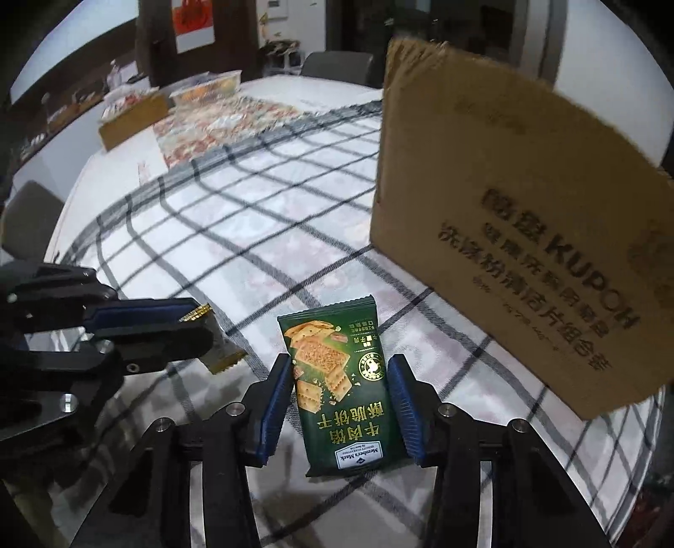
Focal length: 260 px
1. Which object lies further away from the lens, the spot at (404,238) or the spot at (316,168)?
The spot at (316,168)
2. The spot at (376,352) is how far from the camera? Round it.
12 cm
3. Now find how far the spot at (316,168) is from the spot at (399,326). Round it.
21 cm
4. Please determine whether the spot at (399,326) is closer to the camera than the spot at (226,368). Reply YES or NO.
NO
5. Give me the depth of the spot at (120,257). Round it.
21 cm
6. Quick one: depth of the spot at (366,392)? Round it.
11 cm
